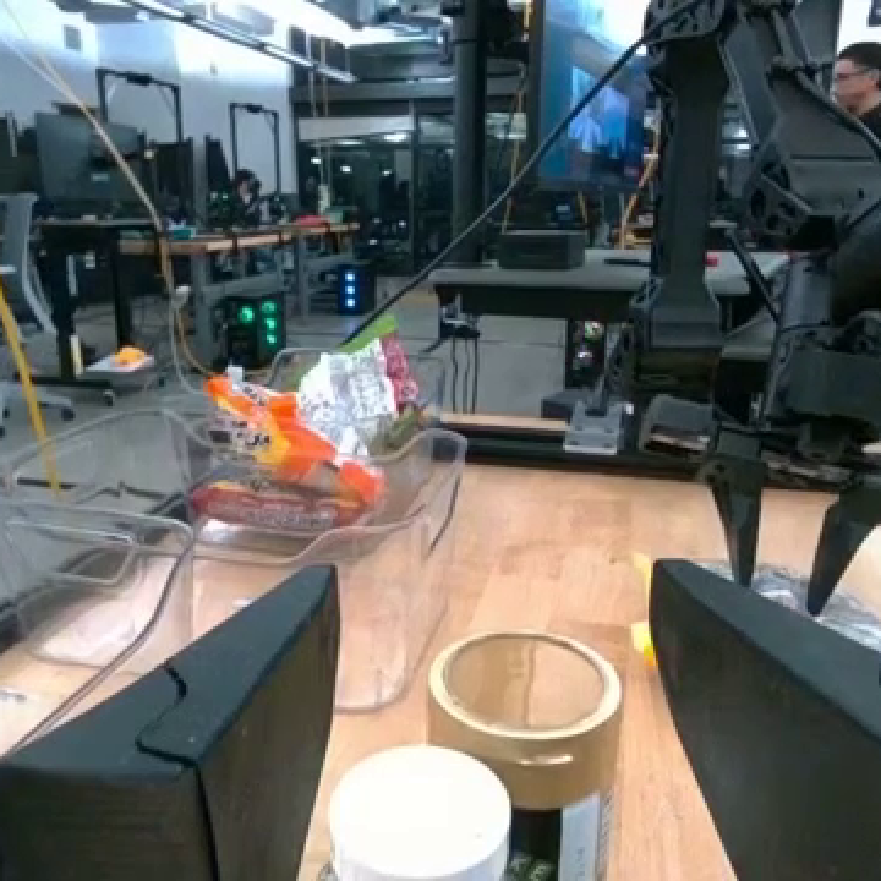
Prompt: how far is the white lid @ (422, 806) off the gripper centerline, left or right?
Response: Left by 9 millimeters.

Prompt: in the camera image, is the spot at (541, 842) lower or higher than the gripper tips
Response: Lower.

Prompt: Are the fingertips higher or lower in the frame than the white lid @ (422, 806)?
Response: Higher.

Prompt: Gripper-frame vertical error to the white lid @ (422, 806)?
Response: Down by 91 millimeters.

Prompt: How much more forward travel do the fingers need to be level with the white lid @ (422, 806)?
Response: Approximately 53 millimeters.

